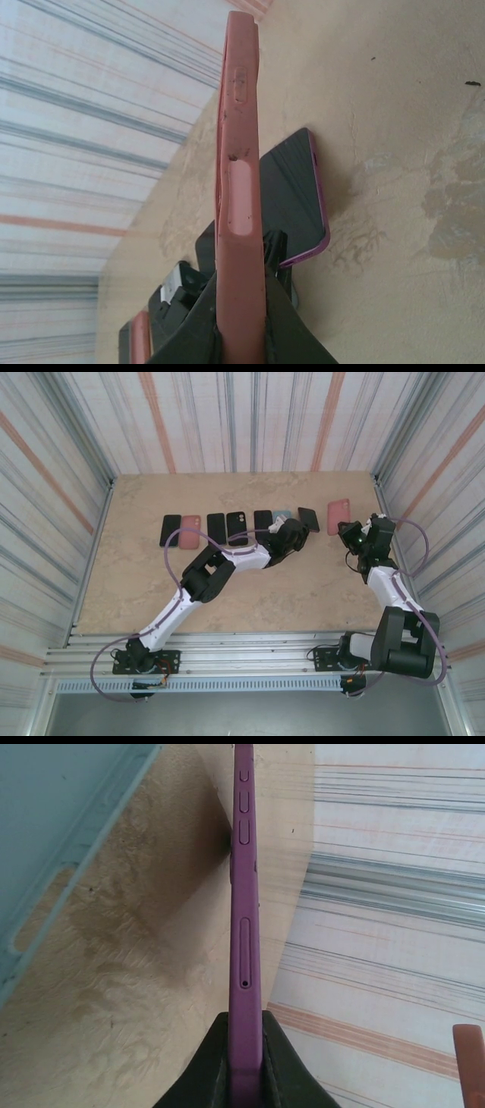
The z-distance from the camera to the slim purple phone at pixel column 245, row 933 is 3.2 in.
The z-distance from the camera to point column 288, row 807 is 11.4 in.
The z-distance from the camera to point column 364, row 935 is 19.2 in.
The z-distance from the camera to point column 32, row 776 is 2.5 in.
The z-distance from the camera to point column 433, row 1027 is 16.3 in.
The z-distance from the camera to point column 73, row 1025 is 3.6 in.
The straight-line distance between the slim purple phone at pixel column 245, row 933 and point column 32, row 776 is 2.4 in.
